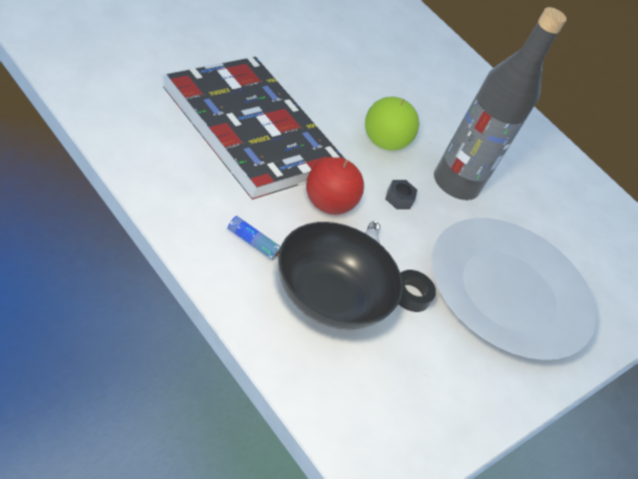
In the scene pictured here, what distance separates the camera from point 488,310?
1.20 metres

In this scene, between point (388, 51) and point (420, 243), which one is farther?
point (388, 51)

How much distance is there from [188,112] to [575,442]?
1.52 meters

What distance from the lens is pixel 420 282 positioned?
1180 millimetres

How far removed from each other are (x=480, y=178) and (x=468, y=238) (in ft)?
0.32

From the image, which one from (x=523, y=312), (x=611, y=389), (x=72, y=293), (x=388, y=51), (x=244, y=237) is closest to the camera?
(x=244, y=237)

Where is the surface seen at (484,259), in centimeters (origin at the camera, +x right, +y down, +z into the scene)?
(22.8, 2.8, 126.1)

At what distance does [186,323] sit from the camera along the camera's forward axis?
2202 mm

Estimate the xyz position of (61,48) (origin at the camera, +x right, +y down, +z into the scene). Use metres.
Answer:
(-0.360, -0.267, 1.285)

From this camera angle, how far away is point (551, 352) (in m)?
1.17

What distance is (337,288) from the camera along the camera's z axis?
3.739 ft

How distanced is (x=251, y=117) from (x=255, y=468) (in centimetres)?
98.7

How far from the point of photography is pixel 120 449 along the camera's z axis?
6.340ft

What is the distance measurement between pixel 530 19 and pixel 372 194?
2.72 meters

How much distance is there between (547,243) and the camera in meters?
1.30

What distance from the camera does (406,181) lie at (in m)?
1.29

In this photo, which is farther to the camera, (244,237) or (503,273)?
(503,273)
